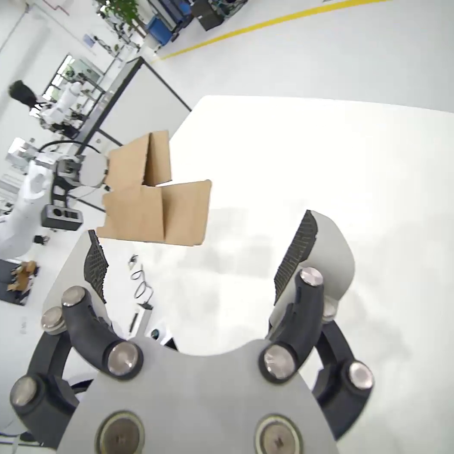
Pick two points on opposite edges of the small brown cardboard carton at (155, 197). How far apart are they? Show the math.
Physical span ~ 15.7 cm
Endpoints: (150, 241), (163, 131)
Span in pixels = sqrt((163 - 150)**2 + (241 - 131)**2) = 111 px
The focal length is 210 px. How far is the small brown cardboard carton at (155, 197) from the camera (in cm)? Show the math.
Depth = focal length * physical span / span in pixels = 210 * 15.7 / 111 = 29.7 cm
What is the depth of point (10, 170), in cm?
489.1
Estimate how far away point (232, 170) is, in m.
0.51
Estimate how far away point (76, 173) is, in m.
0.37
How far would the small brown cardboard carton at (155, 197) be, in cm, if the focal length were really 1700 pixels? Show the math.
Depth = focal length * physical span / span in pixels = 1700 * 15.7 / 111 = 240.5 cm
